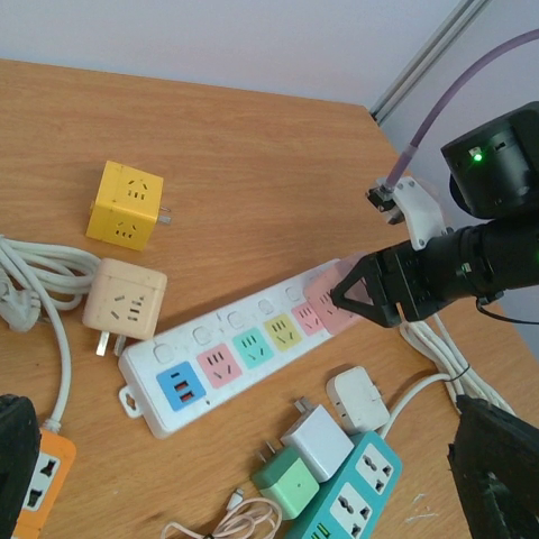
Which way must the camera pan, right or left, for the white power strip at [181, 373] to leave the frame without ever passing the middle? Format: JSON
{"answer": "right"}
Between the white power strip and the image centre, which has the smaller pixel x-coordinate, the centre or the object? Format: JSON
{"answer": "the object"}
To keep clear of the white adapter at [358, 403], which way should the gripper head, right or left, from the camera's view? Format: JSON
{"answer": "left"}
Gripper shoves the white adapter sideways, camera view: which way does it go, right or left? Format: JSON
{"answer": "right"}
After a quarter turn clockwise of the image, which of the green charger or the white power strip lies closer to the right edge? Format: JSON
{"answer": "the white power strip"}
